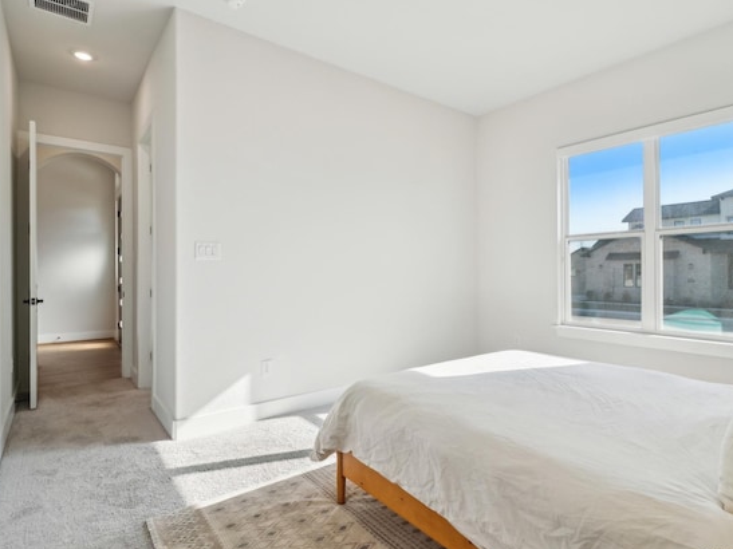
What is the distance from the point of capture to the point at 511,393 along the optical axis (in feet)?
5.91

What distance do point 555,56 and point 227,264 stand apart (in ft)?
9.70

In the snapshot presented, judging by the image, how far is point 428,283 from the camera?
13.8 ft

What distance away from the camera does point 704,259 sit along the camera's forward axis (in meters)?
3.03

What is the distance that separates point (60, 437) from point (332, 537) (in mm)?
2136

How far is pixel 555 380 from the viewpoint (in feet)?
6.45

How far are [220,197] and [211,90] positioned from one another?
0.72 m

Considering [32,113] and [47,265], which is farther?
[47,265]

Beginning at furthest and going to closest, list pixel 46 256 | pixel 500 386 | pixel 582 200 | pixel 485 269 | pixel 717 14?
pixel 46 256, pixel 485 269, pixel 582 200, pixel 717 14, pixel 500 386

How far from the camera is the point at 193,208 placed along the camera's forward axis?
292 centimetres

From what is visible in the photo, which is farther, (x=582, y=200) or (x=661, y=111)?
(x=582, y=200)

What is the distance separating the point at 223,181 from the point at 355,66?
1508 millimetres

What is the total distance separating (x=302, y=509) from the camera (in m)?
1.98

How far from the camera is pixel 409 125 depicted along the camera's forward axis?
4.07m

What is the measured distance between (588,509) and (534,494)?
0.15 metres

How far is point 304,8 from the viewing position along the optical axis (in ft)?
9.20

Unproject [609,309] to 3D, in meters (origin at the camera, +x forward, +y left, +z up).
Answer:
(3.60, -2.08, -0.30)

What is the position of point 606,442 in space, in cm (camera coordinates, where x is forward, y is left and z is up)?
(130, -74, -52)

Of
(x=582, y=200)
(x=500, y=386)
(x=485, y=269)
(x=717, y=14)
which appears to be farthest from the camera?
(x=485, y=269)

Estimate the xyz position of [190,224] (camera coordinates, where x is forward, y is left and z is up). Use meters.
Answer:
(2.91, 1.15, 0.33)

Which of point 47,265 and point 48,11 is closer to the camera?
point 48,11

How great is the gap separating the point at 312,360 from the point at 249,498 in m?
1.41

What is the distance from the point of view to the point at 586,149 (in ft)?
11.9
